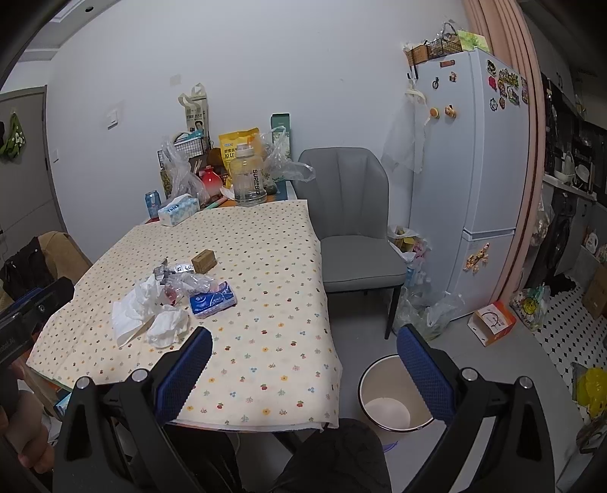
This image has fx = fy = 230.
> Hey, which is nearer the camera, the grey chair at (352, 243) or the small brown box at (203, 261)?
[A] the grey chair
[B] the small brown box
B
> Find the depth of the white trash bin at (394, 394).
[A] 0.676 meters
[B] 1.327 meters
A
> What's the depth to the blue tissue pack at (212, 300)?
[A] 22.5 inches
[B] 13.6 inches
B
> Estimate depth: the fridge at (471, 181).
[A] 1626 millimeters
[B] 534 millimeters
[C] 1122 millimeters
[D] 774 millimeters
D
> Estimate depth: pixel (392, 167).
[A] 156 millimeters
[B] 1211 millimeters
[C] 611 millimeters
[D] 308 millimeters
B
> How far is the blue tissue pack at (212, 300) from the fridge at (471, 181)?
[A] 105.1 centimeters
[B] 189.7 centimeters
A
